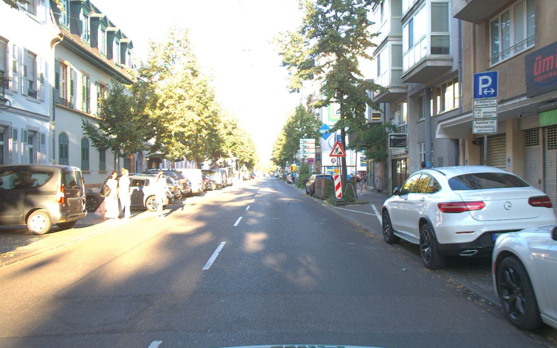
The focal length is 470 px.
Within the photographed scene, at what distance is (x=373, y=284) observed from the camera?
21.9ft

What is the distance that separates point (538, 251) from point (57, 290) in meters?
5.99

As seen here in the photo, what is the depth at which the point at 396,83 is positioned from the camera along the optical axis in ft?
86.6

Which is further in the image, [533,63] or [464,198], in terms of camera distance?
[533,63]

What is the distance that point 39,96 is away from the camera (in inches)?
962

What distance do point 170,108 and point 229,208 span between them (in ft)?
47.5

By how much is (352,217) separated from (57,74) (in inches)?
761

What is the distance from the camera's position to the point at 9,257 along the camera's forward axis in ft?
30.4

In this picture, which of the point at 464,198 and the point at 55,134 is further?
the point at 55,134

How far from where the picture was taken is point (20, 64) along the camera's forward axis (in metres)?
22.7

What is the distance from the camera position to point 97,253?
965 centimetres

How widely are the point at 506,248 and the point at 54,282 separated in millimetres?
6243

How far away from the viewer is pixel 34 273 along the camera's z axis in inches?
307

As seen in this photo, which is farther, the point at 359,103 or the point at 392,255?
the point at 359,103

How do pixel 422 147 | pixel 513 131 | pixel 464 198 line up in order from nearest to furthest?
pixel 464 198 → pixel 513 131 → pixel 422 147

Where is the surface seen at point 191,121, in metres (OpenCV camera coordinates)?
(-6.22, -3.24, 31.93)

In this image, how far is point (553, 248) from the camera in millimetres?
4296

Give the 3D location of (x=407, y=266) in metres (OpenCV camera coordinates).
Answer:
(2.11, 1.54, 7.96)

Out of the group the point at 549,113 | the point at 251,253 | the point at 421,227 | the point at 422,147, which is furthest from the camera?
the point at 422,147

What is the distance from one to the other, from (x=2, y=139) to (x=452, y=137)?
1987 centimetres

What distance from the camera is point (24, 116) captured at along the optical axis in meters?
22.8

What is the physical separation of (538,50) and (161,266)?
9704mm

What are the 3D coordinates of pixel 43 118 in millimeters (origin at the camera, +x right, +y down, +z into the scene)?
(-12663, -2661, 24791)
